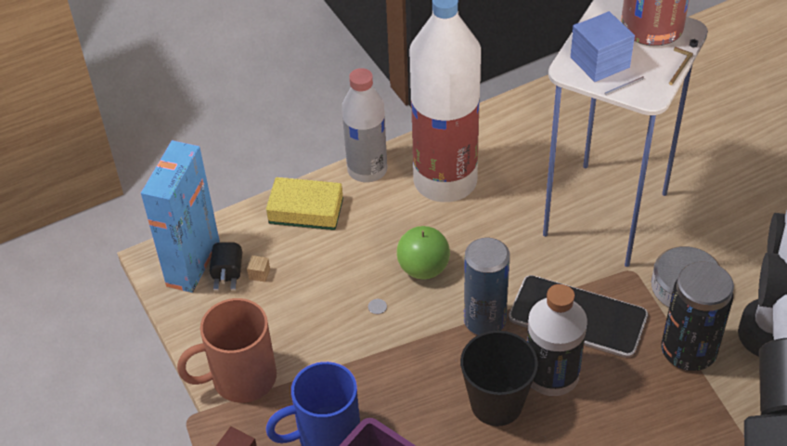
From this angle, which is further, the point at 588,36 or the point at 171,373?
the point at 171,373

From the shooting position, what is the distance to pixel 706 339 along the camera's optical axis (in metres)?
1.457

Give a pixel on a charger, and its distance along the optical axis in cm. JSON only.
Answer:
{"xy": [225, 263], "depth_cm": 160.2}

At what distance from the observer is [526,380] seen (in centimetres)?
145.9

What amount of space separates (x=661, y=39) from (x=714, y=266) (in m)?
0.268

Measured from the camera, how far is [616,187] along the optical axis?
5.612ft

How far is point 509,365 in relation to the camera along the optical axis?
1.481 meters

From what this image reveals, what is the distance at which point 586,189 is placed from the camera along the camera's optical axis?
1.710 meters

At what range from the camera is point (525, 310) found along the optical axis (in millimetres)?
1569

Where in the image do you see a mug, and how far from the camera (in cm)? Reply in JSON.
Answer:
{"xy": [320, 398], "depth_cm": 147.5}

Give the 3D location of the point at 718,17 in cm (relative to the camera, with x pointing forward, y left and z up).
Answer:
(193.4, -50.0, 31.6)

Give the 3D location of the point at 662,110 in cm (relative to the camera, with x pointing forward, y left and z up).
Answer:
(139.7, -29.9, 12.5)

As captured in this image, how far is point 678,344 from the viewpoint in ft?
4.850

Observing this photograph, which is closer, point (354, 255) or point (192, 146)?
point (192, 146)

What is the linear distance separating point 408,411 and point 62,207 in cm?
132.0

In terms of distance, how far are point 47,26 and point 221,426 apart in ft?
3.506

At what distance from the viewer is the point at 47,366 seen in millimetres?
2365

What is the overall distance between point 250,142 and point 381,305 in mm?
1216
